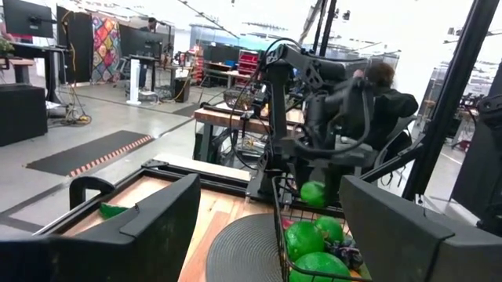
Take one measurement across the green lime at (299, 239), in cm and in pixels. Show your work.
True size ≈ 6.2 cm
Edges: (286, 244), (320, 232)
Apparent size = sqrt((320 - 286)^2 + (244 - 232)^2) = 36 px
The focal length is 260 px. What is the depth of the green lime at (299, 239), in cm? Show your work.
Depth = focal length * true size / apparent size = 260 * 6.2 / 36 = 44.8 cm
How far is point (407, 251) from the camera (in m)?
0.068
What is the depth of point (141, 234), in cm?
5.9
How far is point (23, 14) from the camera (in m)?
3.235
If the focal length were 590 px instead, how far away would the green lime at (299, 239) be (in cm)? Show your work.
Depth = focal length * true size / apparent size = 590 * 6.2 / 36 = 101.6 cm
